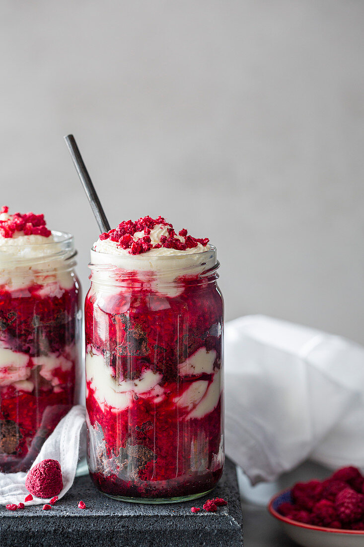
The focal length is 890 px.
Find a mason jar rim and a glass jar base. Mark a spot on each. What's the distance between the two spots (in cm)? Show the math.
Mason jar rim: at (153, 264), depth ~ 52.7 cm
Glass jar base: at (159, 500), depth ~ 54.8 cm
Offset across the image ~ 14.5 cm
Depth offset = 54.8 - 52.7 = 2.1 cm
Straight-line distance = sqrt(offset across the image**2 + depth offset**2) = sqrt(14.5**2 + 2.1**2) = 14.7 cm
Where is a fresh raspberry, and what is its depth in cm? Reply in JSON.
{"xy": [44, 479], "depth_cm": 55.1}
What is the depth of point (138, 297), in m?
0.533
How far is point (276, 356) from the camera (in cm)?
73.2
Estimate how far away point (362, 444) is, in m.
0.719
